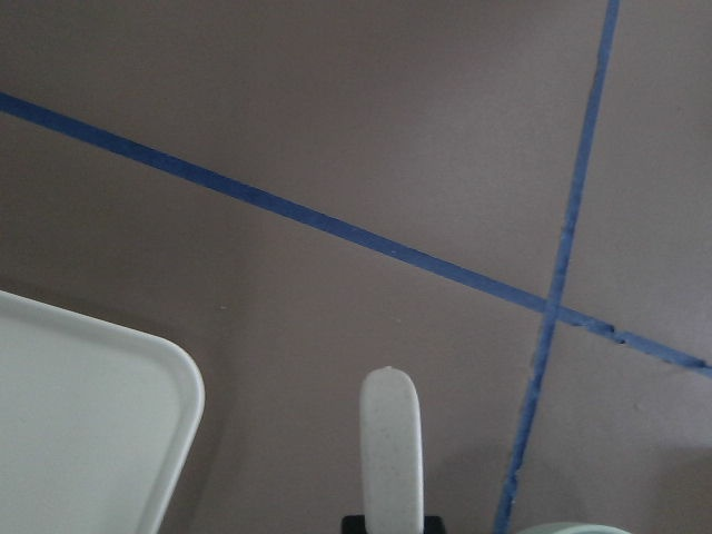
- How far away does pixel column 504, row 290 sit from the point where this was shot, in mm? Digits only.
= 329
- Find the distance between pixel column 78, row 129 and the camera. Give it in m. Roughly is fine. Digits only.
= 0.28
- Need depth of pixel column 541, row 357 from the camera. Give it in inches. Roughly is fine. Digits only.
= 13
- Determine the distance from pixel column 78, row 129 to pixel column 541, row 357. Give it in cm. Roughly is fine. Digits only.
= 30
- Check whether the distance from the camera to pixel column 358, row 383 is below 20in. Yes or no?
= Yes
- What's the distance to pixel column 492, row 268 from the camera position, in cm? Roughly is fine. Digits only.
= 33
